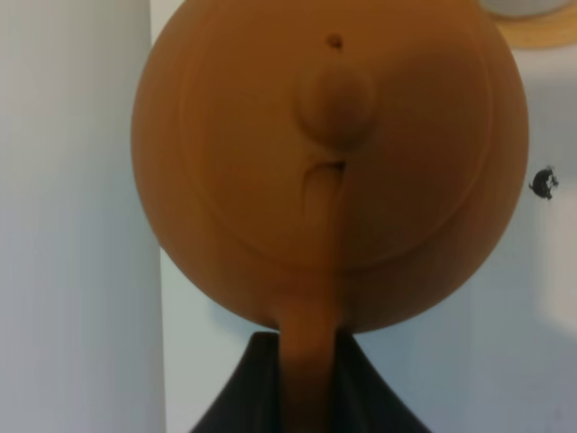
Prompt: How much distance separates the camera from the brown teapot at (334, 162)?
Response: 100 millimeters.

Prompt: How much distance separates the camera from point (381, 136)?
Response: 100 millimeters.

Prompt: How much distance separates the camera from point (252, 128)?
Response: 99 millimeters.

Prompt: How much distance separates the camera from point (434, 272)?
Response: 105 millimeters.

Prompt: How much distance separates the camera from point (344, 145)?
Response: 99 millimeters.

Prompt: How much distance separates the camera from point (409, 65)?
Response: 100 millimeters.

